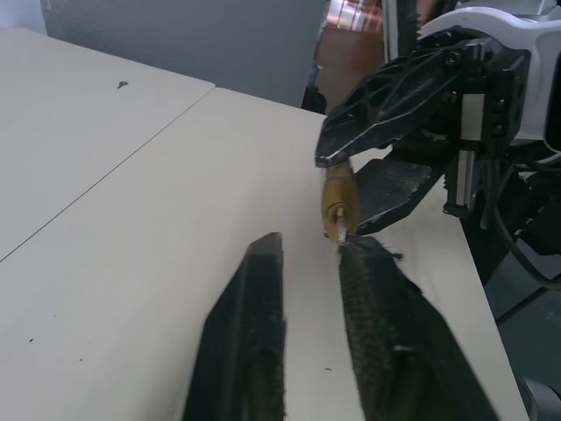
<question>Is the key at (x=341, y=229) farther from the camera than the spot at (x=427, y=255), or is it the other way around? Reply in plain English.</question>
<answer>Of the key at (x=341, y=229) and the spot at (x=427, y=255), the one sitting further away is the spot at (x=427, y=255).</answer>
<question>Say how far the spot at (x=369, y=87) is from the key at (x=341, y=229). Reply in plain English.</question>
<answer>The real-world distance between the spot at (x=369, y=87) and the key at (x=341, y=229) is approximately 0.059 m.</answer>
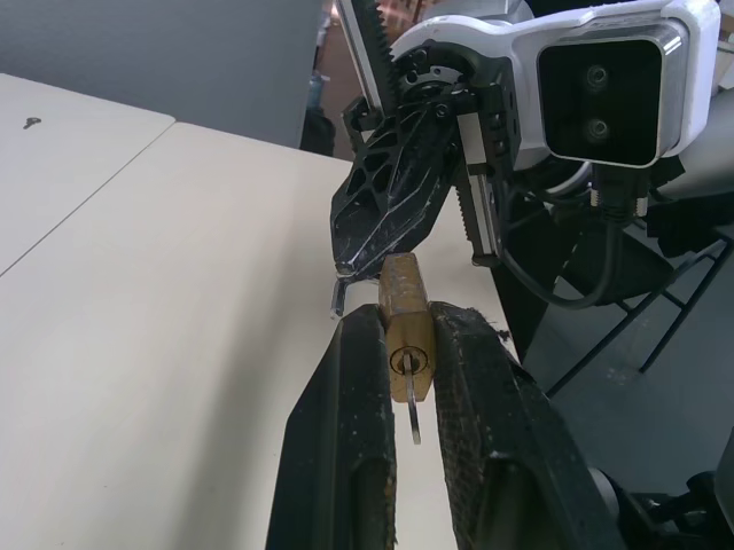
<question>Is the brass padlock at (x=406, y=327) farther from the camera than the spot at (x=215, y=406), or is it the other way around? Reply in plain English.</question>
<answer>Of the brass padlock at (x=406, y=327) and the spot at (x=215, y=406), the one sitting further away is the spot at (x=215, y=406).</answer>
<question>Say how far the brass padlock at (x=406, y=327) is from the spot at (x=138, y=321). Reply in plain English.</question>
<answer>The real-world distance between the brass padlock at (x=406, y=327) and the spot at (x=138, y=321) is approximately 0.253 m.</answer>
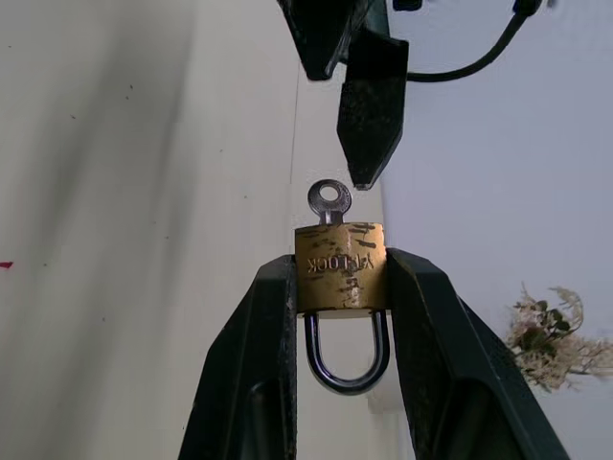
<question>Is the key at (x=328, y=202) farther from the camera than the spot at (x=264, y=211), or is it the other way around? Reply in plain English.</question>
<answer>Of the key at (x=328, y=202) and the spot at (x=264, y=211), the one sitting further away is the spot at (x=264, y=211).</answer>
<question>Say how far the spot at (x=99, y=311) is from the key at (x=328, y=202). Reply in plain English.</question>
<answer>The real-world distance between the spot at (x=99, y=311) and the key at (x=328, y=202) is approximately 0.138 m.</answer>
